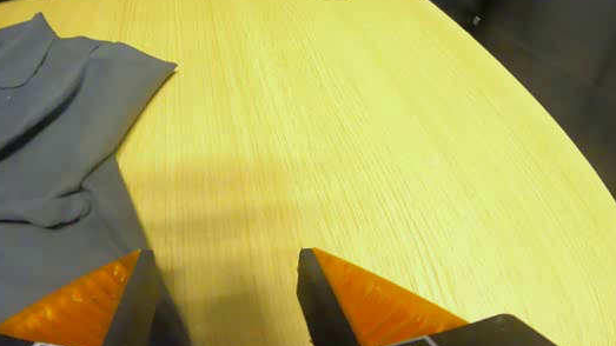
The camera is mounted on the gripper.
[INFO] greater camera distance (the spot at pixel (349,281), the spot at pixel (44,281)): spot at pixel (44,281)
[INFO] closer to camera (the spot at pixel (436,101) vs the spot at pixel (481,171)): spot at pixel (481,171)
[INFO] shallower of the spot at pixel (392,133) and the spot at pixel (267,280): spot at pixel (267,280)
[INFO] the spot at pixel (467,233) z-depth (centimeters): 26.0
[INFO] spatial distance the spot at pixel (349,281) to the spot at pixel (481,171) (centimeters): 21.7
